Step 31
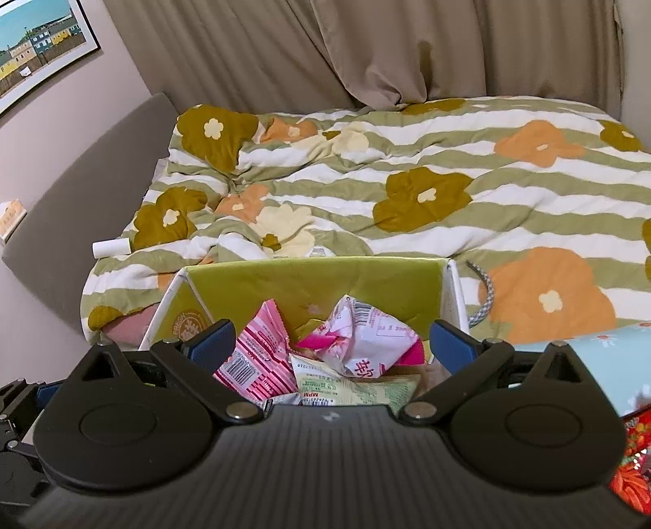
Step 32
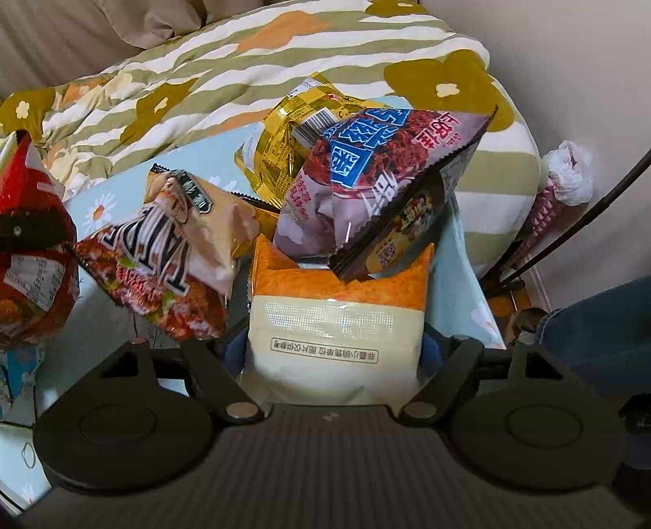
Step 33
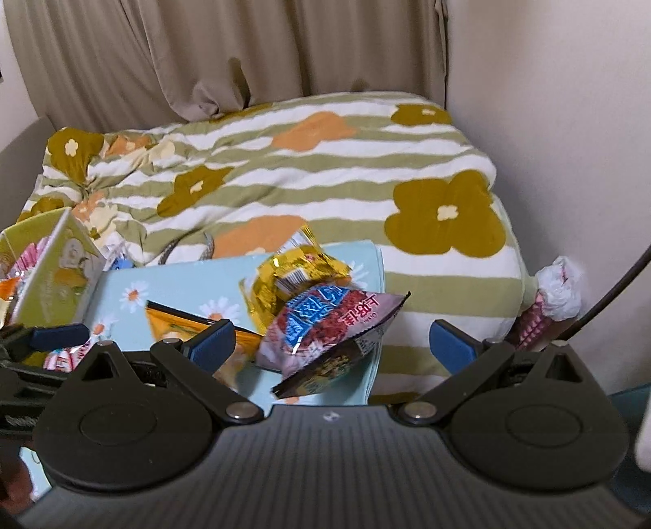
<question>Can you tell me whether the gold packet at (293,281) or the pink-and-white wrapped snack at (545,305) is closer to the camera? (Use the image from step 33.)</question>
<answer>Of the two, the gold packet at (293,281) and the pink-and-white wrapped snack at (545,305), the one nearest the camera is the gold packet.</answer>
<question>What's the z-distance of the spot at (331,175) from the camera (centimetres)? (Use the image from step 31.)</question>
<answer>Along the camera's viewing axis, the spot at (331,175) is 84.3 cm out.</answer>
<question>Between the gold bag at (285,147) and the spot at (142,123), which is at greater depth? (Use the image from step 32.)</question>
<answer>Comparing how far the gold bag at (285,147) and the spot at (142,123) are from the camera, the farther is the spot at (142,123).</answer>
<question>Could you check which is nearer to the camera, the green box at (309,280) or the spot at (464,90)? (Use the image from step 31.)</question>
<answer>Of the green box at (309,280) and the spot at (464,90), the lower depth value goes to the green box at (309,280).</answer>
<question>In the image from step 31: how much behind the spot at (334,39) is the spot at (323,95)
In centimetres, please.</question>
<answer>The front-to-back separation from the spot at (334,39) back to the spot at (323,95) is 31.7 cm.</answer>
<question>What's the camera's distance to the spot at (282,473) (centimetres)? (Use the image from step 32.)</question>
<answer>The spot at (282,473) lies at roughly 4.0 cm from the camera.</answer>
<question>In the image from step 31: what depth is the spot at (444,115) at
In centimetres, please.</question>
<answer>The camera depth at the spot at (444,115) is 83.7 cm.</answer>
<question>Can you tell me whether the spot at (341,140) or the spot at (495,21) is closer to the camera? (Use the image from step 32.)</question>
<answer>Between the spot at (495,21) and the spot at (341,140), the nearer to the camera turns out to be the spot at (341,140).</answer>
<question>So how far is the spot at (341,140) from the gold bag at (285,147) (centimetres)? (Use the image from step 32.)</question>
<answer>The gold bag at (285,147) lies at a distance from the spot at (341,140) of about 7.4 cm.</answer>
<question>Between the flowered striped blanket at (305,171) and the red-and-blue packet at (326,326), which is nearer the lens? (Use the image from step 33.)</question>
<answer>Comparing the red-and-blue packet at (326,326) and the flowered striped blanket at (305,171), the smaller distance from the camera belongs to the red-and-blue packet.</answer>
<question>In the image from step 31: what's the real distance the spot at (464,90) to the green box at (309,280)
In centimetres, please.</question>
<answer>The distance of the spot at (464,90) from the green box at (309,280) is about 113.3 cm.</answer>
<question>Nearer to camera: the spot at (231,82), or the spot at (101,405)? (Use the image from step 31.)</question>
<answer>Measured from the camera, the closer of the spot at (231,82) and the spot at (101,405) is the spot at (101,405).</answer>
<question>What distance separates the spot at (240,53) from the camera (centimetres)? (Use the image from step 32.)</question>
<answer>The estimated depth of the spot at (240,53) from the camera is 67.0 cm.</answer>
